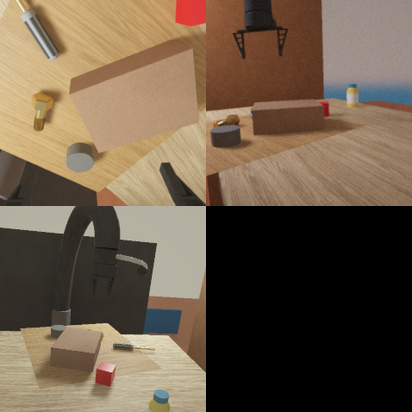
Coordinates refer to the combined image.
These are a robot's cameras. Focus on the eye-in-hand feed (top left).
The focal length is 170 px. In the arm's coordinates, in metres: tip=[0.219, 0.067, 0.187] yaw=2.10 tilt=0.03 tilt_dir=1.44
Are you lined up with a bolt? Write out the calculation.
Bolt: at (40, 107)
Going straight down, the gripper lands at: (91, 95)
Gap right in the image ≈ -0.082 m
Gap up in the image ≈ -0.035 m
Image right, in the arm's axes = (cos(yaw), sin(yaw)) = (cos(2.10), sin(2.10)) = (-0.505, 0.863)
Image up, in the arm's axes = (-sin(yaw), cos(yaw)) = (-0.863, -0.505)
Move = gap right × image right + gap up × image up = -0.082 × (-0.505, 0.863) + (-0.035) × (-0.863, -0.505) = (0.072, -0.053) m
Target = tip + move = (0.219, 0.067) + (0.072, -0.053) = (0.291, 0.014) m
Distance to move = √(0.072² + (-0.053)²) = 0.089 m
Lined up (within 0.02 m)? 0.089 ≥ 0.02, so no
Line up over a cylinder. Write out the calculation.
Cylinder: at (80, 157)
Going straight down, the gripper lands at: (91, 95)
Gap right in the image ≈ -0.020 m
Gap up in the image ≈ -0.157 m
Image right, in the arm's axes = (cos(yaw), sin(yaw)) = (cos(2.10), sin(2.10)) = (-0.505, 0.863)
Image up, in the arm's axes = (-sin(yaw), cos(yaw)) = (-0.863, -0.505)
Move = gap right × image right + gap up × image up = -0.020 × (-0.505, 0.863) + (-0.157) × (-0.863, -0.505) = (0.146, 0.062) m
Target = tip + move = (0.219, 0.067) + (0.146, 0.062) = (0.365, 0.129) m
Distance to move = √(0.146² + 0.062²) = 0.159 m
Lined up to begin with (within 0.02 m)? 0.159 ≥ 0.02, so no
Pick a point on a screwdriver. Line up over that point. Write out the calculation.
Screwdriver: at (38, 32)
Going straight down, the gripper lands at: (91, 95)
Gap right in the image ≈ -0.071 m
Gap up in the image ≈ 0.081 m
Image right, in the arm's axes = (cos(yaw), sin(yaw)) = (cos(2.10), sin(2.10)) = (-0.505, 0.863)
Image up, in the arm's axes = (-sin(yaw), cos(yaw)) = (-0.863, -0.505)
Move = gap right × image right + gap up × image up = -0.071 × (-0.505, 0.863) + 0.081 × (-0.863, -0.505) = (-0.034, -0.102) m
Target = tip + move = (0.219, 0.067) + (-0.034, -0.102) = (0.185, -0.035) m
Distance to move = √((-0.034)² + (-0.102)²) = 0.108 m
Lined up to begin with (within 0.02 m)? 0.108 ≥ 0.02, so no
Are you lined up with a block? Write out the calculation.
Block: at (198, 11)
Going straight down, the gripper lands at: (91, 95)
Gap right in the image ≈ 0.134 m
Gap up in the image ≈ 0.104 m
Image right, in the arm's axes = (cos(yaw), sin(yaw)) = (cos(2.10), sin(2.10)) = (-0.505, 0.863)
Image up, in the arm's axes = (-sin(yaw), cos(yaw)) = (-0.863, -0.505)
Move = gap right × image right + gap up × image up = 0.134 × (-0.505, 0.863) + 0.104 × (-0.863, -0.505) = (-0.157, 0.063) m
Target = tip + move = (0.219, 0.067) + (-0.157, 0.063) = (0.062, 0.130) m
Distance to move = √((-0.157)² + 0.063²) = 0.169 m
Lined up (within 0.02 m)? 0.169 ≥ 0.02, so no
